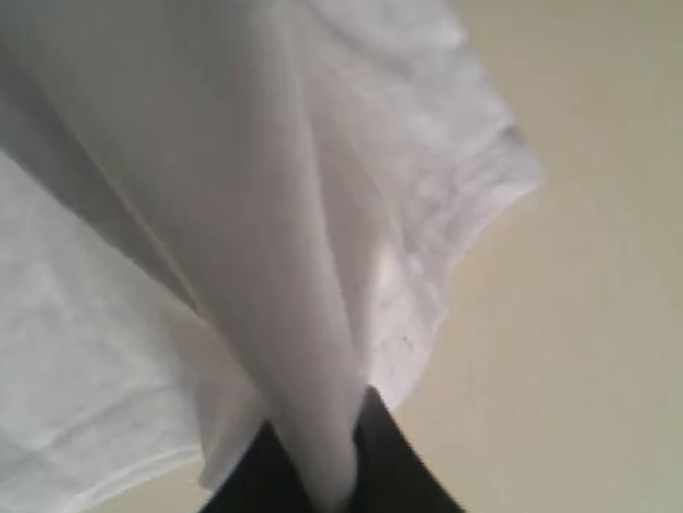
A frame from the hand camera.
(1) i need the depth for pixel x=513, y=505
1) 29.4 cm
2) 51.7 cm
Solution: 1)
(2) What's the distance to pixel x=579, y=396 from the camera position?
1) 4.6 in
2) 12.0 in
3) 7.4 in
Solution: 2)
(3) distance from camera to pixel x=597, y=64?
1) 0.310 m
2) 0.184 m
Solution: 1)
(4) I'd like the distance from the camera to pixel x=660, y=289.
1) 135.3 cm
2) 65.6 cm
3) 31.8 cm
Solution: 3)
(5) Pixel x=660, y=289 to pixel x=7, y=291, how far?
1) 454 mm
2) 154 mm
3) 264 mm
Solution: 3)
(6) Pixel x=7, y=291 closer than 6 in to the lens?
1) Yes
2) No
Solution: 2)
